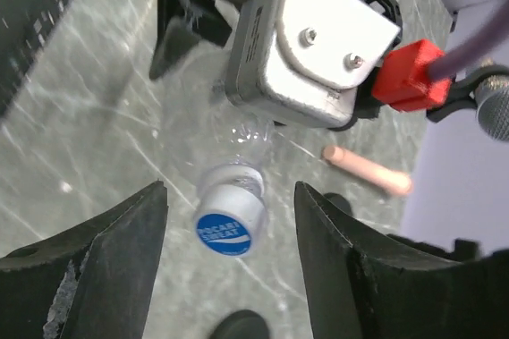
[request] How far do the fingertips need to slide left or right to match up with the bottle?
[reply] Left by 0.7 cm
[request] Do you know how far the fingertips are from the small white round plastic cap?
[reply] Roughly 1.2 cm
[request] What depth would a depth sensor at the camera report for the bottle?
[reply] Roughly 16.8 cm
